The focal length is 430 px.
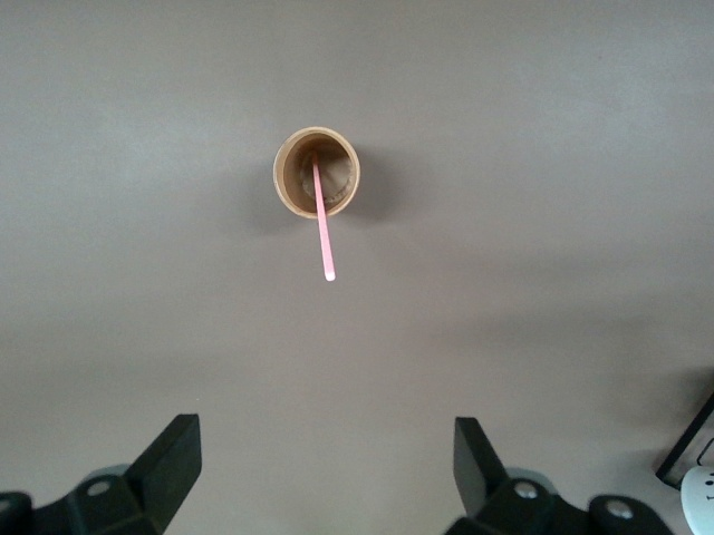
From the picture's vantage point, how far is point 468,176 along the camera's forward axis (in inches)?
20.38

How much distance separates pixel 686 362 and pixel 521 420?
0.741 ft

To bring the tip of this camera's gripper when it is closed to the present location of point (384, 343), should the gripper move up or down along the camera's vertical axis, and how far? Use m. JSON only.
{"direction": "down", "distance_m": 0.037}

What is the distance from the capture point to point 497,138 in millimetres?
508

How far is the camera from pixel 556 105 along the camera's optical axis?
0.500 meters

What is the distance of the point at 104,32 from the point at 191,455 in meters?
0.539

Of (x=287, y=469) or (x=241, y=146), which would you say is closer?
(x=241, y=146)

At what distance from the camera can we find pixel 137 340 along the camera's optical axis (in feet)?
1.857

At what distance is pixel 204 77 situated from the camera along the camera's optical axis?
19.70 inches

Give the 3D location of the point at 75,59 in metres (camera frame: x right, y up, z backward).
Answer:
(-0.332, 0.245, -0.499)

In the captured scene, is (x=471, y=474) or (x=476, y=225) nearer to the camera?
(x=471, y=474)

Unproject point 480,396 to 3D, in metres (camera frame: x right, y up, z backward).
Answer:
(0.160, -0.169, -0.573)

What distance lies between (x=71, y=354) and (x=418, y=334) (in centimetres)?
46.2

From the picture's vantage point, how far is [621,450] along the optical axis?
58.6 cm

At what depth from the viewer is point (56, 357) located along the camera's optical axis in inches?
22.54

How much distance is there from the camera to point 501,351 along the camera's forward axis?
56.0 centimetres

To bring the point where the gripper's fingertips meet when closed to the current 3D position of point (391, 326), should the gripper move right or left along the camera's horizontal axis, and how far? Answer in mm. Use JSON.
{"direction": "right", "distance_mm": 51}

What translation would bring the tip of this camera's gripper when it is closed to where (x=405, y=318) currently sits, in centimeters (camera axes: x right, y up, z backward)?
(6.9, -0.3, -39.0)

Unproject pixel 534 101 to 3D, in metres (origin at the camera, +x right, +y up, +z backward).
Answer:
(0.204, 0.195, -0.499)

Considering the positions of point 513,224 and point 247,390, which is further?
point 247,390

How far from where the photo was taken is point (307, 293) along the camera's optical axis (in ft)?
1.803

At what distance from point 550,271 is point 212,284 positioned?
427 mm

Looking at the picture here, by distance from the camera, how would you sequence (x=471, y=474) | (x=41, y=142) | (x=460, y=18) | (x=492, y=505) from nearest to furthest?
1. (x=492, y=505)
2. (x=471, y=474)
3. (x=460, y=18)
4. (x=41, y=142)

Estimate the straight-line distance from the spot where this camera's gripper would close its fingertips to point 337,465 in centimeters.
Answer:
48.4

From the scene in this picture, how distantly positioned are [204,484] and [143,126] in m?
0.487

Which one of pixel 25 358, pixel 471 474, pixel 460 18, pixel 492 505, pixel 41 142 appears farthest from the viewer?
pixel 25 358

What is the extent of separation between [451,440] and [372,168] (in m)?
0.378
